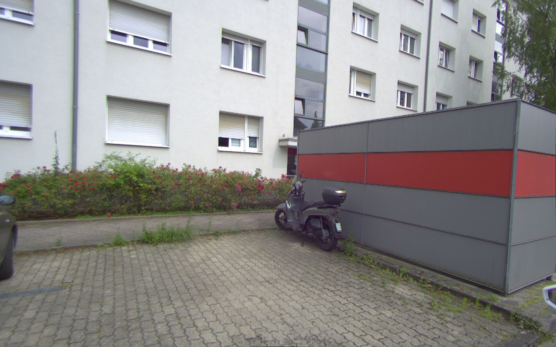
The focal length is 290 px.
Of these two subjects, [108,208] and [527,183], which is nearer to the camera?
[527,183]

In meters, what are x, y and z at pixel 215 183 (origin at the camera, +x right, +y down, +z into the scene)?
(-1.84, 0.22, 8.19)

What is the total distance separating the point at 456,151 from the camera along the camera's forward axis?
152 inches

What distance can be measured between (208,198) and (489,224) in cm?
674

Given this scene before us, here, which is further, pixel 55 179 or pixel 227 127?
pixel 227 127

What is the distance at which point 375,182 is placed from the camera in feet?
16.6

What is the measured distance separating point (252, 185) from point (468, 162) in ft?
19.8

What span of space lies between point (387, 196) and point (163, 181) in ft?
18.7

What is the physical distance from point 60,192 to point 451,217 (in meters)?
8.01

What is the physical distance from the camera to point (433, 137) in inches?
162

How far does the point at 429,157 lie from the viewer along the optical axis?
4.18 m

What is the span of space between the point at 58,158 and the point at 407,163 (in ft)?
28.5

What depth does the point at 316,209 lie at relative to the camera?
5253mm

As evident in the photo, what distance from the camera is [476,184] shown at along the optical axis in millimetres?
3654

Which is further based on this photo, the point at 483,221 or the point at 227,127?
the point at 227,127

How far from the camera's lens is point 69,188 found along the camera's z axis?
648 cm

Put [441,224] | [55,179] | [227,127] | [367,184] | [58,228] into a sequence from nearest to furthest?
[441,224] < [367,184] < [58,228] < [55,179] < [227,127]

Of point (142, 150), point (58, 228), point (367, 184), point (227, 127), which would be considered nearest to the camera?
point (367, 184)

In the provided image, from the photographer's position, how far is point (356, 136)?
17.7 feet

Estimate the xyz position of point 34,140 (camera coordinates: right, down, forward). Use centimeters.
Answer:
(-644, -87, 748)

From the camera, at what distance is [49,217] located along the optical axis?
21.6 feet

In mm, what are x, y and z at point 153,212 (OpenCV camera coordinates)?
(-3345, 934, 7564)

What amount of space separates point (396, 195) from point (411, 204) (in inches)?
12.3
